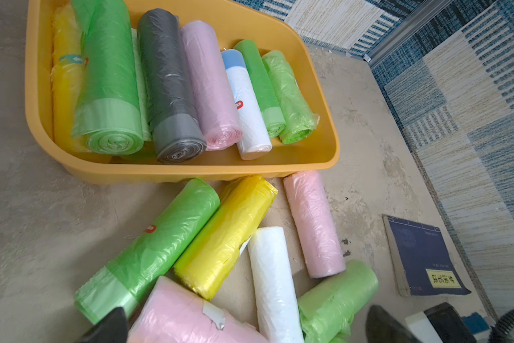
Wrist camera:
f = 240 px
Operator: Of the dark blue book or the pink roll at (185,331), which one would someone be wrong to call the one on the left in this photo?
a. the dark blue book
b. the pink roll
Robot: a
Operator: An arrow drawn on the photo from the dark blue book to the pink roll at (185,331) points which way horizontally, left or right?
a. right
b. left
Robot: b
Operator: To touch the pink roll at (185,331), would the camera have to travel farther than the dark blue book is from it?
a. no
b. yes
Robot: a
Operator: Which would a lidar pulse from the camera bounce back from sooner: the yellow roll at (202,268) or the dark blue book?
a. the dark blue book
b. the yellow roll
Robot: b
